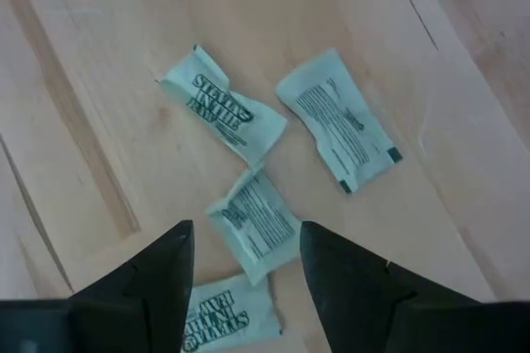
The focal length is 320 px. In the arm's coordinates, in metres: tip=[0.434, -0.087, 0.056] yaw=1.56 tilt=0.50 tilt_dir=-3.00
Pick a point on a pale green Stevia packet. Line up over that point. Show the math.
Pale green Stevia packet: pixel (254, 221)
Spot straight below the gripper: (248, 233)
Gap right in the image ≈ 0.003 m
Gap up in the image ≈ 0.005 m
Image right, in the arm's axes = (cos(yaw), sin(yaw)) = (cos(1.56), sin(1.56)) = (0.011, 1.000)
Image up, in the arm's axes = (-sin(yaw), cos(yaw)) = (-1.000, 0.011)
Move = gap right × image right + gap up × image up = 0.003 × (0.011, 1.000) + 0.005 × (-1.000, 0.011) = (-0.005, 0.003) m
Target = tip + move = (0.434, -0.087) + (-0.005, 0.003) = (0.429, -0.084) m
Length of the move = √((-0.005)² + 0.003²) = 0.006 m
Lined up already (within 0.02 m)? 0.006 < 0.02, so yes
